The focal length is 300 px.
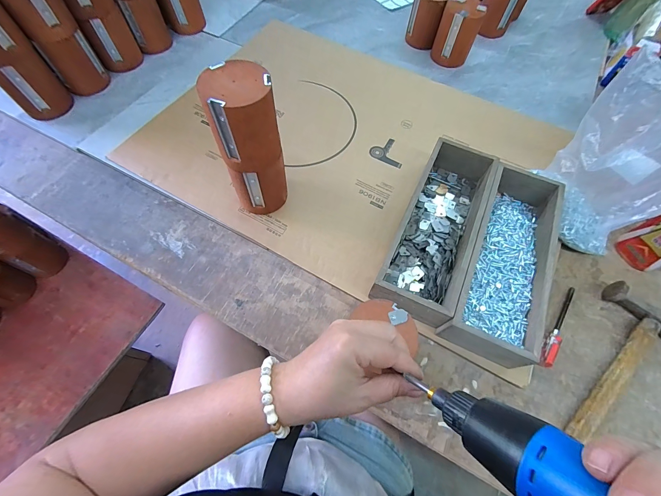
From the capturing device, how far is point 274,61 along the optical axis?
0.652 m

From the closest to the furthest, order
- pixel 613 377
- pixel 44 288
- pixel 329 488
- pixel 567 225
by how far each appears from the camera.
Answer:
pixel 329 488
pixel 613 377
pixel 567 225
pixel 44 288

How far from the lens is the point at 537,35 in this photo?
0.738 m

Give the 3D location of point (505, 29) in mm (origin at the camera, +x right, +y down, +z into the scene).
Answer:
(413, -516, 719)

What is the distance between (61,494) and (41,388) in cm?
53.0

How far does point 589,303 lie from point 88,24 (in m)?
0.959

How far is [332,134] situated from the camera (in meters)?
0.566

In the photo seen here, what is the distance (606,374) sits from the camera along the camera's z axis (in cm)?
39.3

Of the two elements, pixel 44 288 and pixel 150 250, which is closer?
pixel 150 250

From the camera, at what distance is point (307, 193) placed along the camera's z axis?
496 mm

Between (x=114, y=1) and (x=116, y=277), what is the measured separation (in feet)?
1.795

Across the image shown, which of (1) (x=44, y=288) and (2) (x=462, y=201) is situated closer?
(2) (x=462, y=201)

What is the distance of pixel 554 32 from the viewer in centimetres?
74.6

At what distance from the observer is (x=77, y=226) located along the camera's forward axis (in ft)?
1.565

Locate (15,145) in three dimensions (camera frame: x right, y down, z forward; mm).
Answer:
(-579, -188, 553)

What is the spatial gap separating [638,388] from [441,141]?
0.429m

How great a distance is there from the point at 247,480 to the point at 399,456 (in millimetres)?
265

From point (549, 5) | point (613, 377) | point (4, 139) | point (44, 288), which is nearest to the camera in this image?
point (613, 377)

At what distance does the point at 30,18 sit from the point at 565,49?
1073 mm

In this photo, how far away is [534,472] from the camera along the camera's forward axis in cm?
13.8

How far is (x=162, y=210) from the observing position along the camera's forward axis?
0.497 meters

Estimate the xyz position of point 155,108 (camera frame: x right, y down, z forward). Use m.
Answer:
(-0.345, -0.276, 0.597)

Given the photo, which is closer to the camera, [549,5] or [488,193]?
[488,193]
